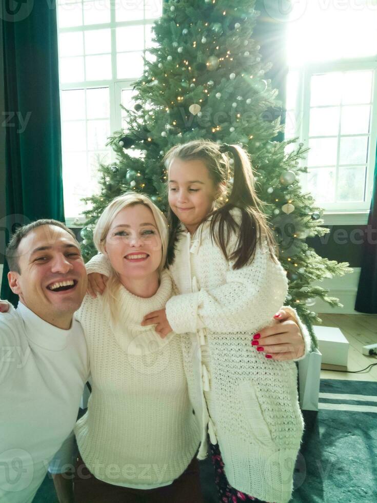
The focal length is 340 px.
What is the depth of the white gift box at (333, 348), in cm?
233.6
